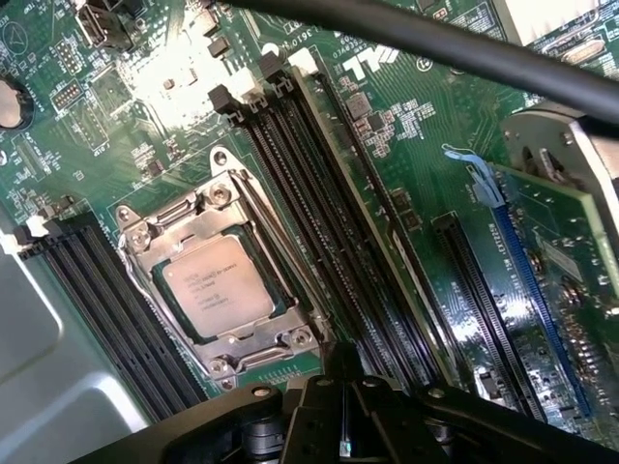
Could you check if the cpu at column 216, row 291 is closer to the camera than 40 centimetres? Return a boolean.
True
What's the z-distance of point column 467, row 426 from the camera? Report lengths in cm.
8.8 centimetres
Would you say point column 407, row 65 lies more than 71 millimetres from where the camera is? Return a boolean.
True
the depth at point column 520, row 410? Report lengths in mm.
150 millimetres
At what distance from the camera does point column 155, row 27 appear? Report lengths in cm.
14.4 centimetres
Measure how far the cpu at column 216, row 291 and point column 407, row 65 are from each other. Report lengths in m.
0.115 metres
